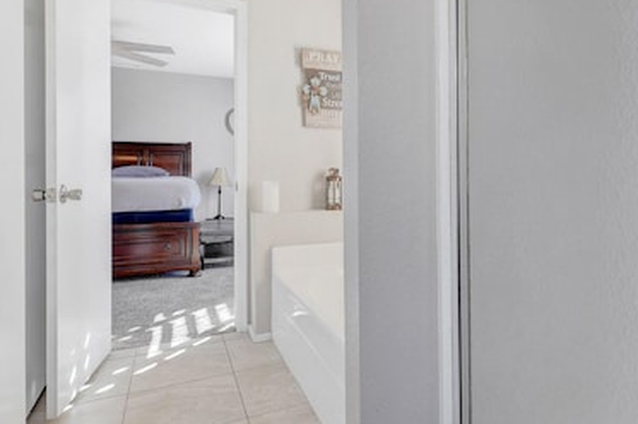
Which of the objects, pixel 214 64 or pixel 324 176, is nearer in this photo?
pixel 324 176

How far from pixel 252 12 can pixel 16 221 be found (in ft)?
6.10

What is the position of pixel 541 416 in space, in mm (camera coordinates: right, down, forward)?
(513, 466, 985)

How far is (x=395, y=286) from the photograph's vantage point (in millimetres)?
1219

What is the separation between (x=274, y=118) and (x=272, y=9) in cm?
72

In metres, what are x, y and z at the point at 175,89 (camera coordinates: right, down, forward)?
(-2.09, -1.90, 7.26)

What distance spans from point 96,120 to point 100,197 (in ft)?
1.31

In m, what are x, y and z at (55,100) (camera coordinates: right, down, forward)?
(-1.03, -0.47, 2.02)

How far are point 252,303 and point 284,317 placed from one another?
503 mm

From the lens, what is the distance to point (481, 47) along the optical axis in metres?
1.09

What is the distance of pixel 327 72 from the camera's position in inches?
121

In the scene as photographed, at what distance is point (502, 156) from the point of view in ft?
3.44

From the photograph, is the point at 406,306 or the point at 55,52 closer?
the point at 406,306

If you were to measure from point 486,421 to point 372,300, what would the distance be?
0.44 metres

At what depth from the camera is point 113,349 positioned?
9.68 ft

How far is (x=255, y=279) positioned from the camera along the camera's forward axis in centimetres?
297

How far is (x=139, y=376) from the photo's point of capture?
2.56 meters

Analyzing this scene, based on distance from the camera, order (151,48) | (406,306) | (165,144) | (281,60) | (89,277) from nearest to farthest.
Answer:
(406,306) < (89,277) < (281,60) < (151,48) < (165,144)

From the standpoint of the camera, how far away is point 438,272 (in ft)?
4.11

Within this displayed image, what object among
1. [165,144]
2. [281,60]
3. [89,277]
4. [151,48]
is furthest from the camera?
[165,144]

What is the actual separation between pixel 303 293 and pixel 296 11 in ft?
6.29

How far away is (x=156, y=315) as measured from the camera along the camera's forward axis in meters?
3.58

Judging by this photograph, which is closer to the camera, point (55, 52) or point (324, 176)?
point (55, 52)
